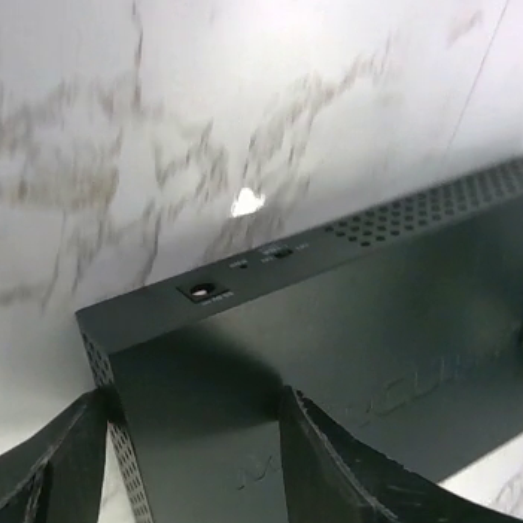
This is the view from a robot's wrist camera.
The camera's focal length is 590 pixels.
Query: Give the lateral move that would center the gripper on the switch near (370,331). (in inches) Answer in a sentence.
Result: The TCP must translate sideways to align with the switch near (370,331), by 1.9 inches right.
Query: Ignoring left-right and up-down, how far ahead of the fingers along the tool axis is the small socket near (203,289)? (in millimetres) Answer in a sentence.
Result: The gripper's remaining advance to be level with the small socket near (203,289) is 20 millimetres.
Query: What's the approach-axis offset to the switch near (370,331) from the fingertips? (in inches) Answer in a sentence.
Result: Ignoring sideways offset, the switch near (370,331) is ahead of the fingertips along the tool axis by 0.8 inches.
